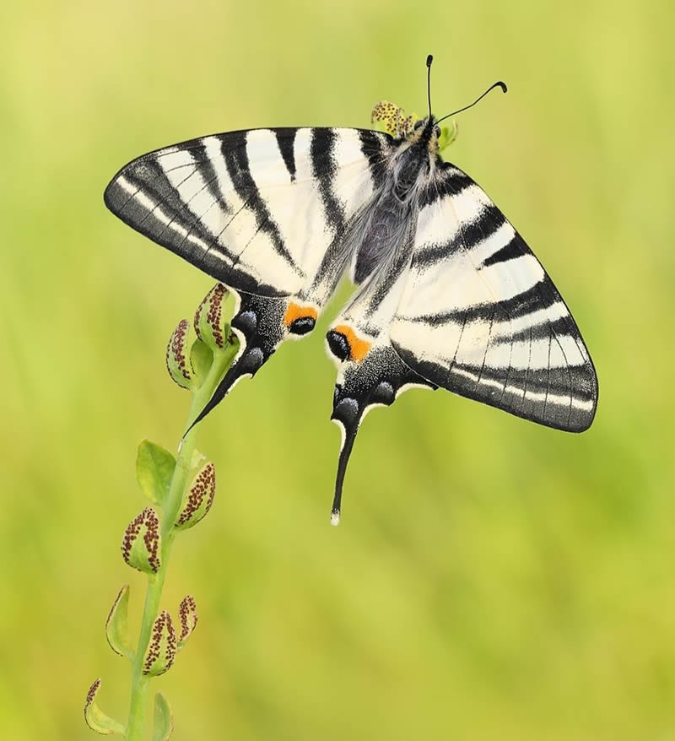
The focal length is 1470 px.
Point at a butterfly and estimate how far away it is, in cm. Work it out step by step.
Location: (391, 261)
Endpoints: (142, 156), (594, 379)
Size in pixels = sqrt((594 - 142)^2 + (379 - 156)^2) = 504 px
Physical size: about 6.8 cm
Distance = focal length * physical size / size in pixels = 1470 * 6.8 / 504 = 19.8 cm
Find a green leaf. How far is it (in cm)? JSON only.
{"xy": [119, 624], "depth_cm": 16.5}
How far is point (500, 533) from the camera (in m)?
0.26
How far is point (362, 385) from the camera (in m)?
0.20
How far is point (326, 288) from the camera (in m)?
0.20
